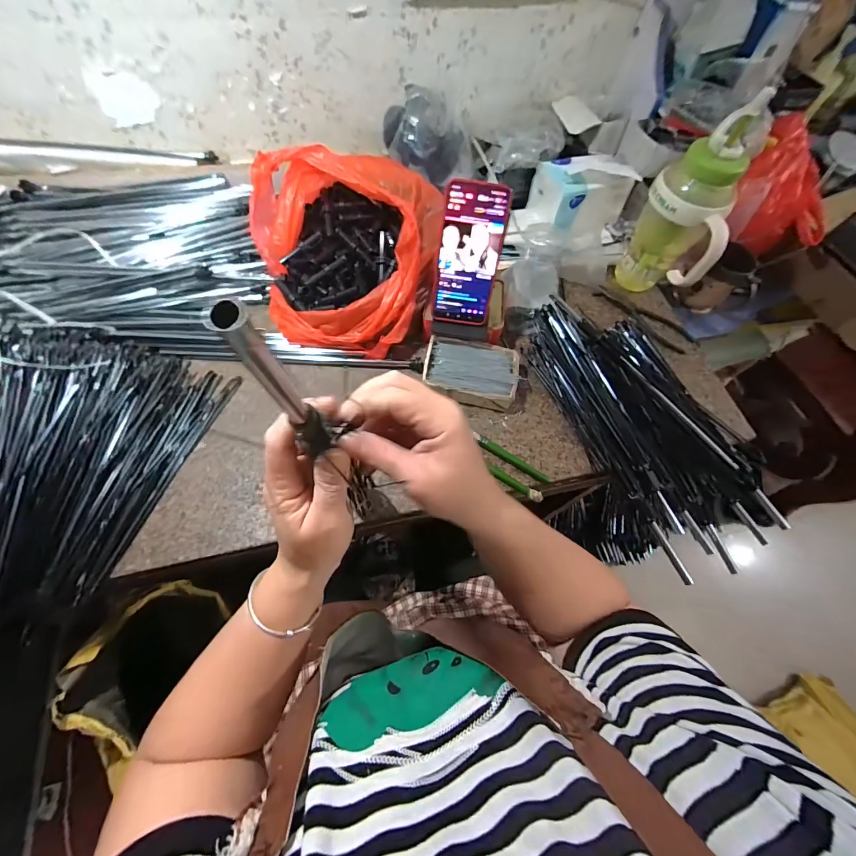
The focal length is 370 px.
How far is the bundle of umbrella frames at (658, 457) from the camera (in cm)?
51.6
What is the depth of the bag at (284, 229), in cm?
52.6
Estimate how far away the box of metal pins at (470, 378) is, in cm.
53.4
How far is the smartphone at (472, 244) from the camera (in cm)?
47.4
